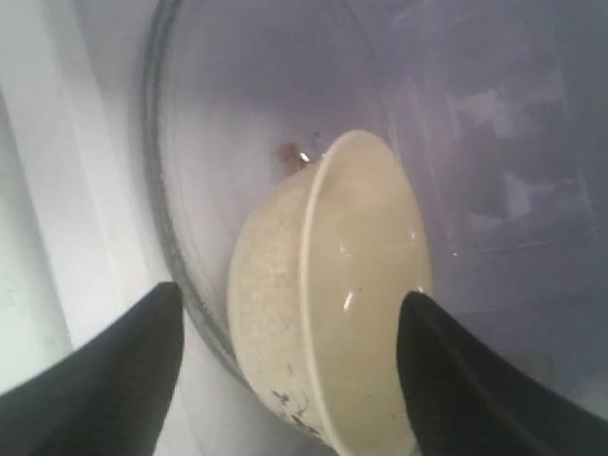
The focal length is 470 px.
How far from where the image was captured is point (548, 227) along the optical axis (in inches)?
13.57

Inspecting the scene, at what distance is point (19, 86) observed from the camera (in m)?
0.156

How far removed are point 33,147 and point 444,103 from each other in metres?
0.291

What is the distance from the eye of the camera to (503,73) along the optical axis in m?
0.334

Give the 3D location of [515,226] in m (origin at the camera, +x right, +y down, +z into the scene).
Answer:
(0.158, -0.002, 0.358)

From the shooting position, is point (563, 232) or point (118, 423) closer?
point (118, 423)

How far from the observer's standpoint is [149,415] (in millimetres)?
70

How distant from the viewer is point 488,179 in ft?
1.188

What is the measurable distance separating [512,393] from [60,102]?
15.2cm

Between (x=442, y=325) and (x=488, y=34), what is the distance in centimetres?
29.8

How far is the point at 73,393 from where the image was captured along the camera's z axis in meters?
0.074

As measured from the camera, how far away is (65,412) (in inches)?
2.74

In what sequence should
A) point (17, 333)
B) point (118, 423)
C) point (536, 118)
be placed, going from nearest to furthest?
1. point (118, 423)
2. point (17, 333)
3. point (536, 118)

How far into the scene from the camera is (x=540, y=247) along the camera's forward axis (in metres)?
0.351

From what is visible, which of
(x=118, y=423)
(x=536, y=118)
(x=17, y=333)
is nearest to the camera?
(x=118, y=423)

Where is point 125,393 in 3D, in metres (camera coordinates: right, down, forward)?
(-0.029, 0.027, 0.079)

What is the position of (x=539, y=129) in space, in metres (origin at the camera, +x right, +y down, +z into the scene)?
(0.164, -0.069, 0.331)

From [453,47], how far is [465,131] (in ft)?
0.203

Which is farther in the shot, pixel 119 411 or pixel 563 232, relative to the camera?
pixel 563 232

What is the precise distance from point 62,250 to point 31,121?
45 mm

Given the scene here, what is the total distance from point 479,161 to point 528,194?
4.2 centimetres

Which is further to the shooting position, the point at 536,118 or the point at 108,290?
the point at 536,118

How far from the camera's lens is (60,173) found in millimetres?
162
